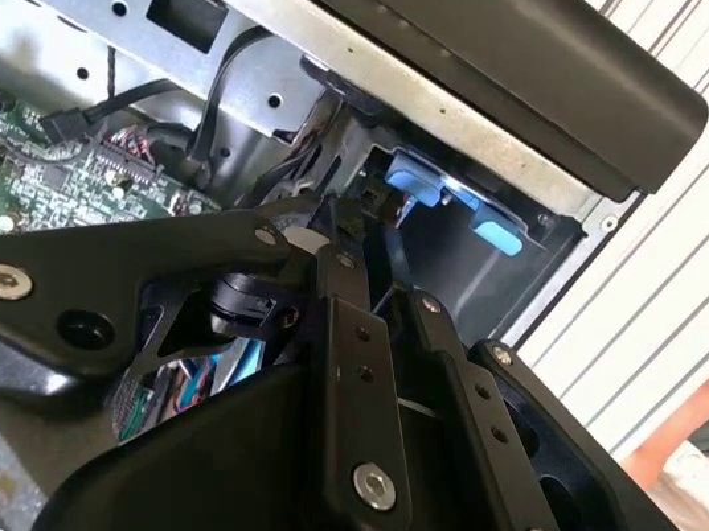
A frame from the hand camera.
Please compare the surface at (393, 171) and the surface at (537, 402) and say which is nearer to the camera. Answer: the surface at (537, 402)
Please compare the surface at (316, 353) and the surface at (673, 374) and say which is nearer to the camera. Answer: the surface at (316, 353)
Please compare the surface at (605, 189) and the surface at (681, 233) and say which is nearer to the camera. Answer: the surface at (605, 189)
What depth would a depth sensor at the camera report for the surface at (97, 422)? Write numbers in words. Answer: seven centimetres
